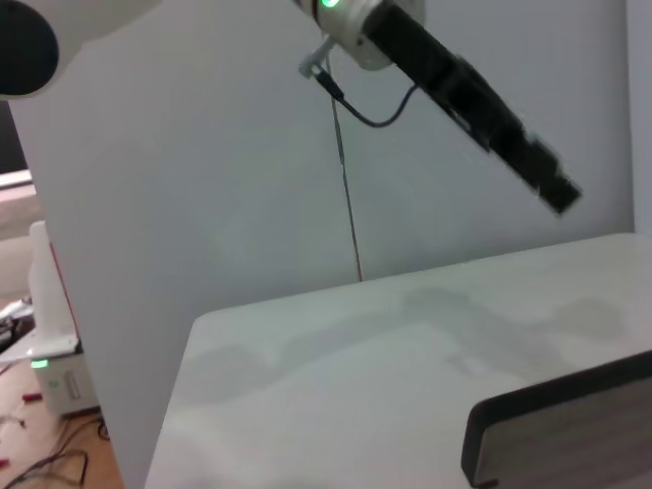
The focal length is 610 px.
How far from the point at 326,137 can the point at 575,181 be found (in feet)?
1.087

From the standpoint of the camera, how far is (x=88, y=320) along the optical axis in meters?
0.821

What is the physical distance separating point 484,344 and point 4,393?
2.237 meters

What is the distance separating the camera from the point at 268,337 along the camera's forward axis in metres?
0.690

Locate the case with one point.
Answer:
[571, 429]

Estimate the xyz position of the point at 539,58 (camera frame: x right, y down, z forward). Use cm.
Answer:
(25.5, -23.3, 76.9)

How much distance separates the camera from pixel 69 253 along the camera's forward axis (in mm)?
793

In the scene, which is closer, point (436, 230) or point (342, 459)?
point (342, 459)

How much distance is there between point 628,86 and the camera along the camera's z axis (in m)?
0.782

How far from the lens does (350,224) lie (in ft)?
2.663

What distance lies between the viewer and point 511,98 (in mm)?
780

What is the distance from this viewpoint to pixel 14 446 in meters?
1.946

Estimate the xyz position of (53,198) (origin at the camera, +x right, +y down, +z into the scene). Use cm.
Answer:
(-34.5, -6.0, 77.0)

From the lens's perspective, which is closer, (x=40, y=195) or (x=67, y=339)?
(x=40, y=195)

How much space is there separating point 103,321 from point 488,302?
497 mm

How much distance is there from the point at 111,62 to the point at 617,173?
64.9 cm

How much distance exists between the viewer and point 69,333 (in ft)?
6.595
